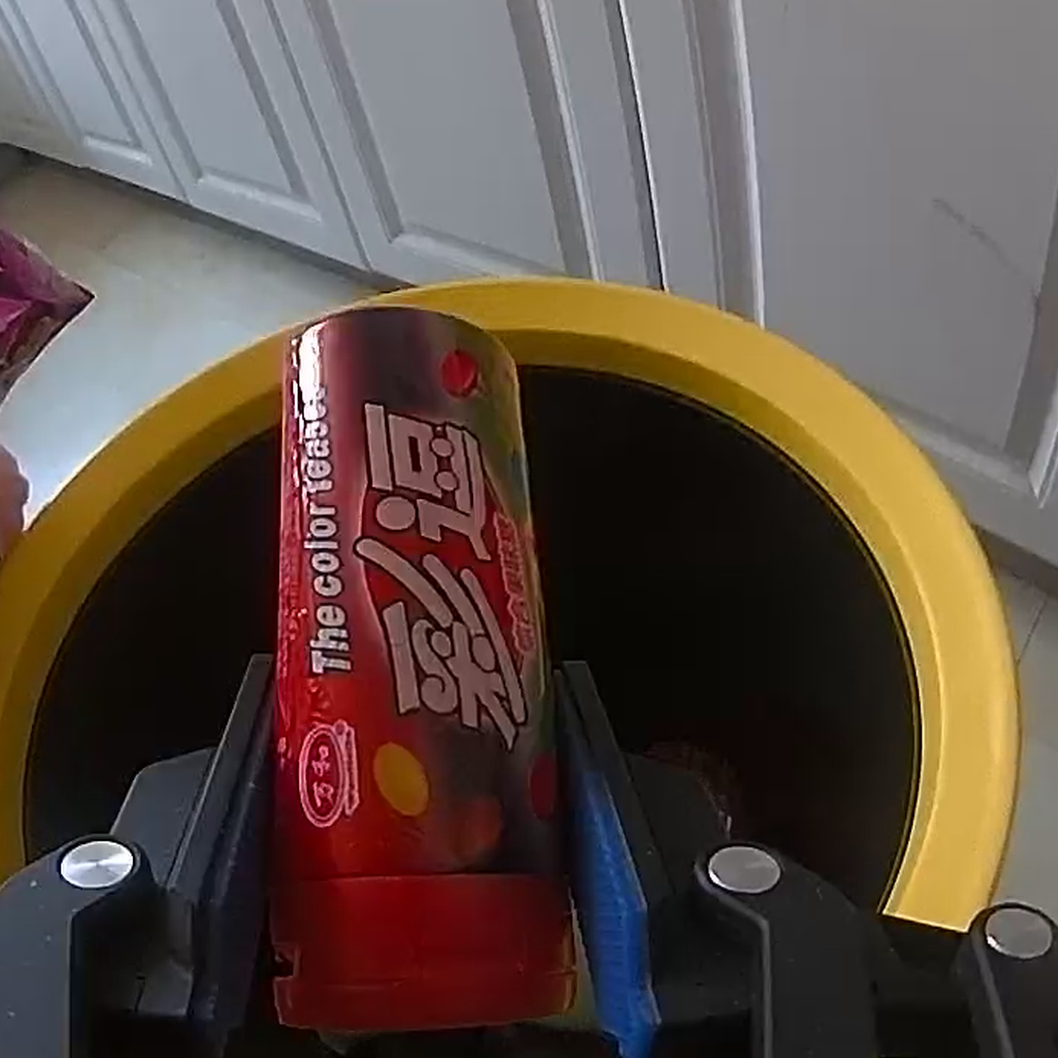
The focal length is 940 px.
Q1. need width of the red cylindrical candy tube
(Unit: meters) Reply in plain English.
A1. 0.031 metres

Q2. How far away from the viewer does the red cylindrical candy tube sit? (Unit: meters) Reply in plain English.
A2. I'd estimate 0.100 metres.

